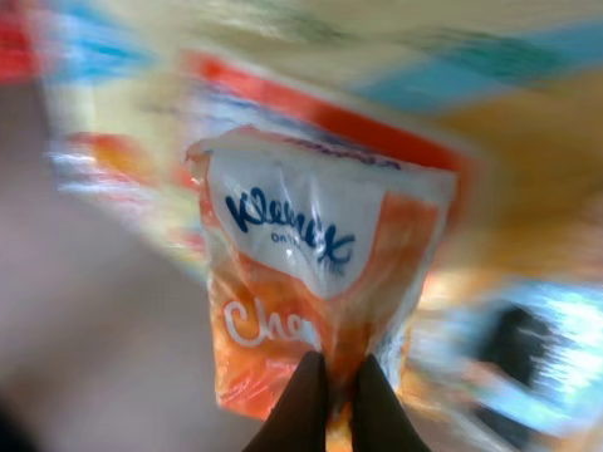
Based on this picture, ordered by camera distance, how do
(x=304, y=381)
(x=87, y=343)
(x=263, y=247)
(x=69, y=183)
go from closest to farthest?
(x=304, y=381)
(x=263, y=247)
(x=69, y=183)
(x=87, y=343)

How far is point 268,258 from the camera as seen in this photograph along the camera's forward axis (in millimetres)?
97

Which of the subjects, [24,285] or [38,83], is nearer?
[38,83]

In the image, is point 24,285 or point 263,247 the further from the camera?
point 24,285

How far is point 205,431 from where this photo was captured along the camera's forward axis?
9.41 inches

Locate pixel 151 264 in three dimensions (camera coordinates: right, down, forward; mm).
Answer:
(-77, 20, 219)

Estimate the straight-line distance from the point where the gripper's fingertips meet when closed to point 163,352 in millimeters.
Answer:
171

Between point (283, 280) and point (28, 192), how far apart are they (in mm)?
243

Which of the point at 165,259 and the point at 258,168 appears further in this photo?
the point at 165,259

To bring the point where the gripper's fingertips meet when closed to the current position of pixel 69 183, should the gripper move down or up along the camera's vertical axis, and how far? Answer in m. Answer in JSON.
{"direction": "up", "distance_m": 0.058}

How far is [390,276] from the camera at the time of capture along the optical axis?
0.091 metres

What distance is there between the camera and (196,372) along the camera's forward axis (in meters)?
0.225

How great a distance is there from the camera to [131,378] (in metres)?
0.268

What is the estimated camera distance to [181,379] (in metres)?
0.236

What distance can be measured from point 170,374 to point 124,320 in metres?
0.043

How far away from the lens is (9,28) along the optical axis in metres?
0.176

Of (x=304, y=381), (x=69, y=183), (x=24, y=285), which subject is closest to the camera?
(x=304, y=381)

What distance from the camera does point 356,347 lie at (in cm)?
8.6

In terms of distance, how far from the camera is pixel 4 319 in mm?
356

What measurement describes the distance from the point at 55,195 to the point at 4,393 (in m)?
0.281

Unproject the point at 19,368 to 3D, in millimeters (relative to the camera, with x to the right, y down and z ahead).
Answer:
(-241, 123, 370)

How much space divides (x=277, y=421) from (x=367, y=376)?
0.073 feet

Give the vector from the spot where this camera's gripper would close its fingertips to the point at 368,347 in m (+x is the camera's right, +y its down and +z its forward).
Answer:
(0.007, -0.008, -0.007)

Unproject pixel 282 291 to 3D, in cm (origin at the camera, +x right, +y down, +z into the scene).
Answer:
(-0.4, 1.6, 9.7)

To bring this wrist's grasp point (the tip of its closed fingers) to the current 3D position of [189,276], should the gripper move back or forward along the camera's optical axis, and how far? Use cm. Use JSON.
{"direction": "forward", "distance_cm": 11.0}

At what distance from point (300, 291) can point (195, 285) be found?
0.123m

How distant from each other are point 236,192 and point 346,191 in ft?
0.087
